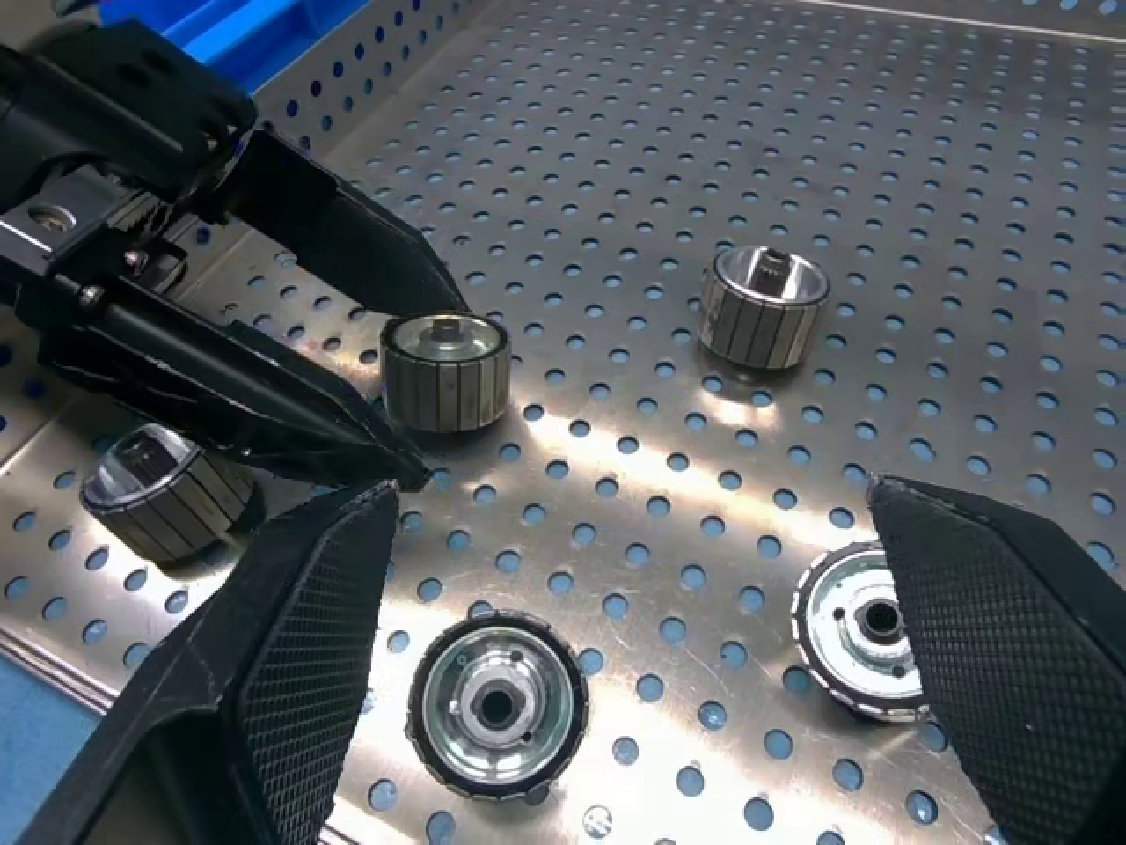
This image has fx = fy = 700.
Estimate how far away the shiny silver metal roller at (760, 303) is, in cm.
21.6
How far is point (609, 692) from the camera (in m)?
0.171
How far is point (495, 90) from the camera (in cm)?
34.0
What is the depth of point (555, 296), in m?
0.257
